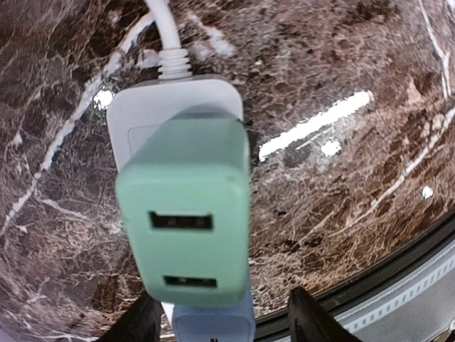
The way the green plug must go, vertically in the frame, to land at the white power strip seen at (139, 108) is up.
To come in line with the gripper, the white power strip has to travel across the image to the right.
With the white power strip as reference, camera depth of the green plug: closer.
